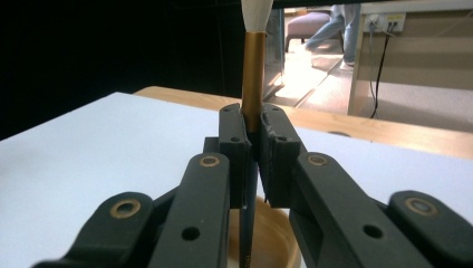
The physical length of the gold ferrule near <254, 38> comes to roughly 4.0 centimetres.
